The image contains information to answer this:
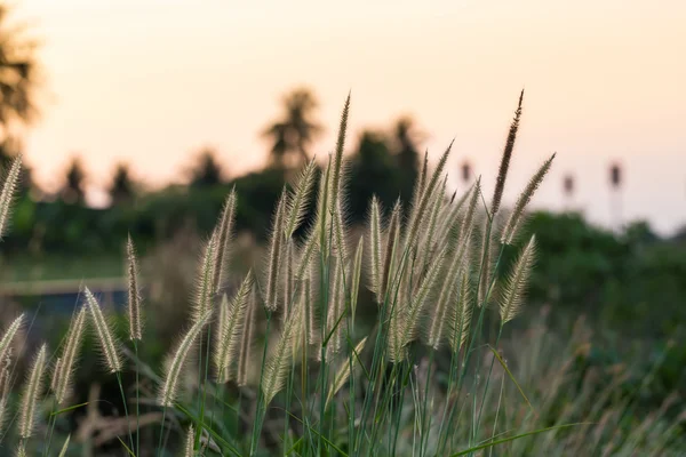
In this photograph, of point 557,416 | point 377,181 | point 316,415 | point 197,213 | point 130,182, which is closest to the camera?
point 316,415

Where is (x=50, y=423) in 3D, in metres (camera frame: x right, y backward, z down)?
(-0.80, -2.70, 0.53)

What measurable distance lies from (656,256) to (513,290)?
1486cm

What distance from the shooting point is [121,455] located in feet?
22.1

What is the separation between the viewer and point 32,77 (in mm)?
33438

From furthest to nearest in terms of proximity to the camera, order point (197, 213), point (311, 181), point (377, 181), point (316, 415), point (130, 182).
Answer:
point (130, 182) > point (377, 181) > point (197, 213) > point (316, 415) > point (311, 181)

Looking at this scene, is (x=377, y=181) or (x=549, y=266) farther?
(x=377, y=181)

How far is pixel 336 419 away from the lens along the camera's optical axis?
4254 mm

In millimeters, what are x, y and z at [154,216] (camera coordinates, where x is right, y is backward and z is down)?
(-7035, -36844, -449)

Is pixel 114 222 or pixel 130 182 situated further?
pixel 130 182

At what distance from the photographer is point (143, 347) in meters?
7.59

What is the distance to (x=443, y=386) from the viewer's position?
6488 mm

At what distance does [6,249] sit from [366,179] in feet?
67.5

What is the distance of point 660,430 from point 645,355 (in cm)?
263

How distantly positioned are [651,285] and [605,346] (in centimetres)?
389

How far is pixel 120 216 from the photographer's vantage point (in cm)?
3794

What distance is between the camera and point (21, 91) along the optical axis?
33.3 metres

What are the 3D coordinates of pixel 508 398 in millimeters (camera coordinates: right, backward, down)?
(877, -5227, 901)

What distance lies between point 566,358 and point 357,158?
42.6m

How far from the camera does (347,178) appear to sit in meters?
2.38

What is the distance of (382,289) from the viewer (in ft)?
7.70

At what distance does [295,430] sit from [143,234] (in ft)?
105
